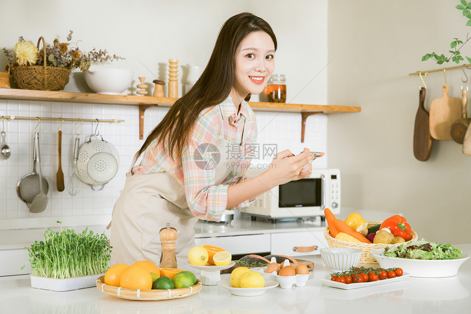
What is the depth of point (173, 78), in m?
2.76
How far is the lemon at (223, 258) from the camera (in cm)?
117.7
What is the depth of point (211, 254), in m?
1.21
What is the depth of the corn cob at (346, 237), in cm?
141.6
